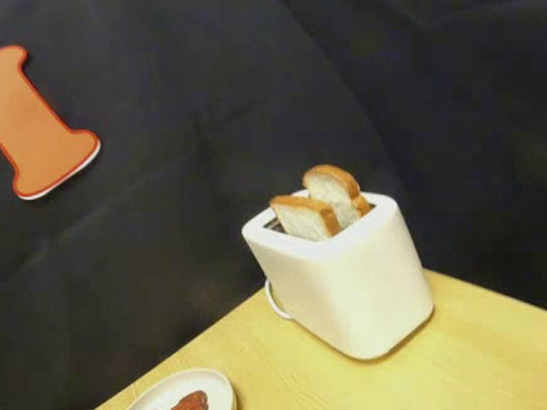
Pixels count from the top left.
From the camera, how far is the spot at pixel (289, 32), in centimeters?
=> It's about 74.6 centimeters away.
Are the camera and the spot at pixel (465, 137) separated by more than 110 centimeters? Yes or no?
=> No.
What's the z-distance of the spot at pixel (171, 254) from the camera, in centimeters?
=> About 66.3 centimeters from the camera.
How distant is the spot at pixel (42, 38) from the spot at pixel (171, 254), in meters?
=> Just about 0.498 meters.
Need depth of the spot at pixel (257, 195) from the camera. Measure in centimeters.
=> I'd estimate 72.7 centimeters.
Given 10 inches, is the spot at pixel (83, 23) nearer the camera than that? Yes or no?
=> No.
